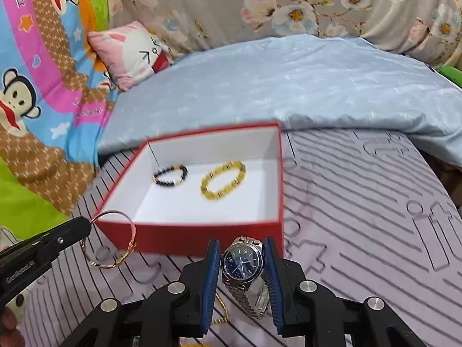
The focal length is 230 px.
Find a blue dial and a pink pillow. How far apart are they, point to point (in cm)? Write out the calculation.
Blue dial: pixel (242, 260), depth ≈ 11.6 cm
Pink pillow: pixel (133, 54), depth ≈ 77.6 cm
Offset across the image ≈ 79.6 cm
Depth offset = 77.6 - 11.6 = 66.0 cm
Straight-line distance = √(offset across the image² + depth offset²) = √(79.6² + 66.0²) = 103.4 cm
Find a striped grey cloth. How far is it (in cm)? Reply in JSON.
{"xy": [371, 224], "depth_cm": 23.9}
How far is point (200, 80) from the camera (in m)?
0.656
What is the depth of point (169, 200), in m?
0.334
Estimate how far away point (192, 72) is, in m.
0.771
